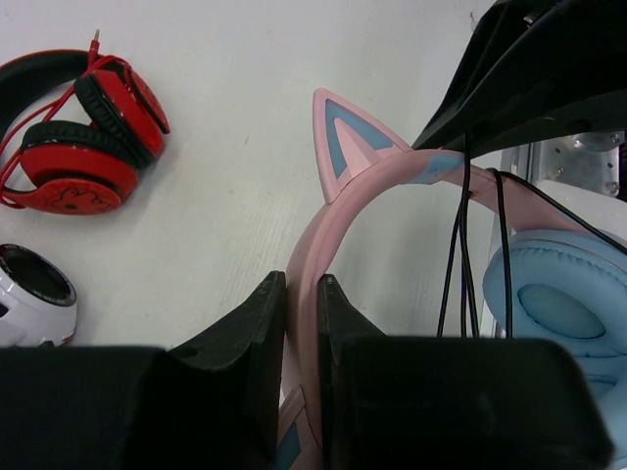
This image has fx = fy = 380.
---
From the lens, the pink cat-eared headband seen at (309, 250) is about 14.1 cm away.
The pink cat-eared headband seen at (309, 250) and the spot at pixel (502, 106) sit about 10.4 cm from each other.
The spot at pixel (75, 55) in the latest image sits 36.4 cm from the camera.
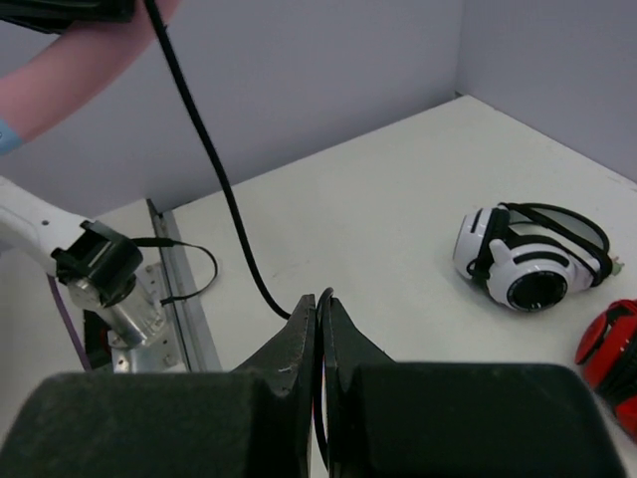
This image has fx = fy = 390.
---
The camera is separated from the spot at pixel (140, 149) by 69.2 cm.
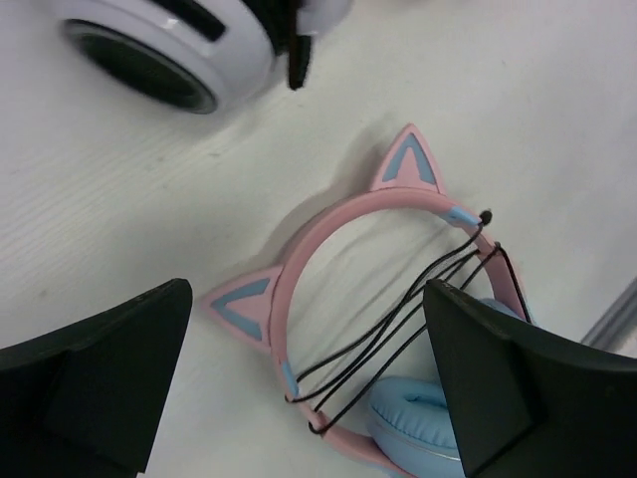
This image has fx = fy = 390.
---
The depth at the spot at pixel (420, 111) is 28.0 cm.
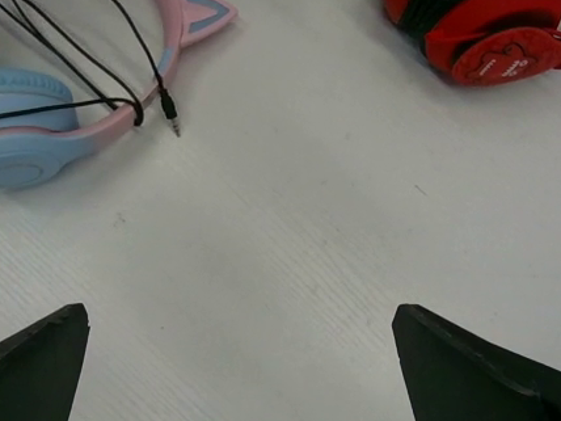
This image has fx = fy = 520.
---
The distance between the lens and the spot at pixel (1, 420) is 9.0 cm.
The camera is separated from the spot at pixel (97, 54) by 36.7 cm.
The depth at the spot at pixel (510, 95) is 38.3 cm.
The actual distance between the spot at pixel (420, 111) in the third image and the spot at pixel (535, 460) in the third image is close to 24.8 cm.
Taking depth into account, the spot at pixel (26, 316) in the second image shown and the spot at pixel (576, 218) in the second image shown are 82.8 cm apart.
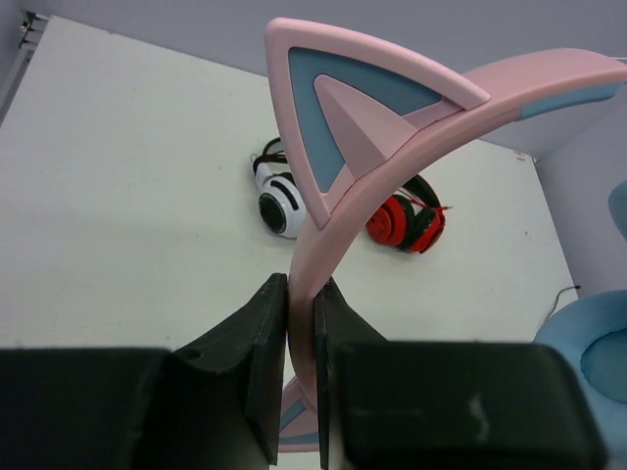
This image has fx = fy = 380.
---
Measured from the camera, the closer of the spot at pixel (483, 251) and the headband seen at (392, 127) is the headband seen at (392, 127).
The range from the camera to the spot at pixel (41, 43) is 60.6 cm.
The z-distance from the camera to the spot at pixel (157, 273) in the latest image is 52.5 cm.
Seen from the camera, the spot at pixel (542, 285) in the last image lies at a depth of 78.9 cm.
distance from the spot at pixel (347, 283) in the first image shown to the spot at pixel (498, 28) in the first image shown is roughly 24.0 cm
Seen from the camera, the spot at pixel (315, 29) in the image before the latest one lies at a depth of 38.4 cm.
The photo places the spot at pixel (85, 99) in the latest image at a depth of 59.3 cm.
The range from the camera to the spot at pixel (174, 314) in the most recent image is 51.2 cm.
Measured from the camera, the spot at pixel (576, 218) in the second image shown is 54.5 cm away.
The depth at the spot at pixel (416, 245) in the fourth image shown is 35.1 cm.
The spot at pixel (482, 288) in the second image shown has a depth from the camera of 52.1 cm.
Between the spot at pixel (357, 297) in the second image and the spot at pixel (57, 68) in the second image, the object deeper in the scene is the spot at pixel (357, 297) in the second image.
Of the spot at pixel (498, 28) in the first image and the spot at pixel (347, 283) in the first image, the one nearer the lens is the spot at pixel (498, 28) in the first image.
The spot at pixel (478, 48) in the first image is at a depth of 18.5 cm.
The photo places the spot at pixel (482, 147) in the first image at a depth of 18.0 cm.
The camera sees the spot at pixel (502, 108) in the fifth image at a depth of 9.1 cm.
